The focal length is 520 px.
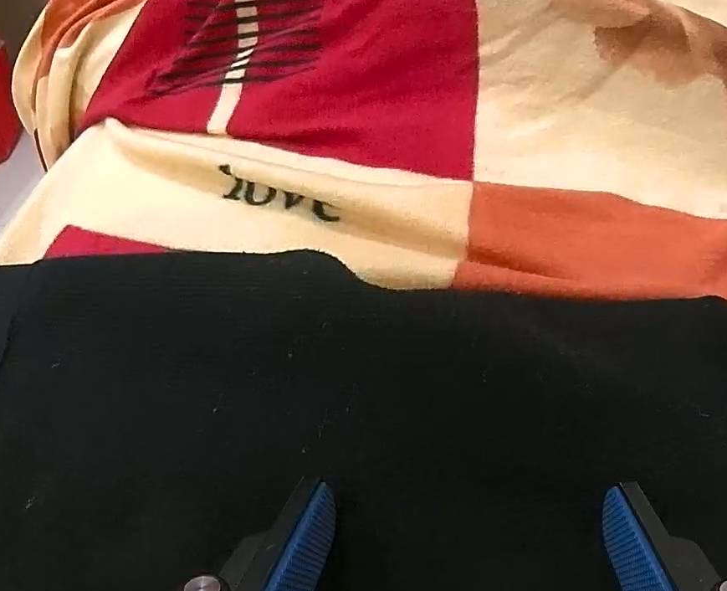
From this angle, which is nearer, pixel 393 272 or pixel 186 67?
pixel 393 272

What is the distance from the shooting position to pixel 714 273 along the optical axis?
17.1 centimetres

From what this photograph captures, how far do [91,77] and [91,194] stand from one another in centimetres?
21.1

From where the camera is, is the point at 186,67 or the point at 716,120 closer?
the point at 716,120

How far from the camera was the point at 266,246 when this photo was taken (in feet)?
0.635

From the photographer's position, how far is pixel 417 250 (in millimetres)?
186

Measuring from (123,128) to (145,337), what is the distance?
0.160 meters

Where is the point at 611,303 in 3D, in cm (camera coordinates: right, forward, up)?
(7.7, 14.8, -0.1)

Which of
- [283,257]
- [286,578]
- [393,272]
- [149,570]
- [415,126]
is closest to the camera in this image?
[286,578]

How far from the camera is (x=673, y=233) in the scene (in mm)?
187

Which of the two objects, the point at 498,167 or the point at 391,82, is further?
the point at 391,82

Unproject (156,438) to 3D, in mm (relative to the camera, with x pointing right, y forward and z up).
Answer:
(-57, 128, -36)

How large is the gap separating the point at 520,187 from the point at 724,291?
0.307 ft

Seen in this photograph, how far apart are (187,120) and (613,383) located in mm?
233

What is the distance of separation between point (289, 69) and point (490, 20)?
4.14 inches

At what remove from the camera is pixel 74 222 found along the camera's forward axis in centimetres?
21.5

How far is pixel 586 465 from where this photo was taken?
0.368ft

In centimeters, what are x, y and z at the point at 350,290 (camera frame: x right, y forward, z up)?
(-0.4, 14.2, 0.1)

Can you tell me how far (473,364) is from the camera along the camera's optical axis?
12.6cm

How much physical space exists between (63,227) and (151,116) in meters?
0.079

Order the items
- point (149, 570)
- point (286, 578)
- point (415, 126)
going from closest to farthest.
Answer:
1. point (286, 578)
2. point (149, 570)
3. point (415, 126)

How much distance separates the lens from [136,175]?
0.230 metres

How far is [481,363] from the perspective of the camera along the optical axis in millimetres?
126
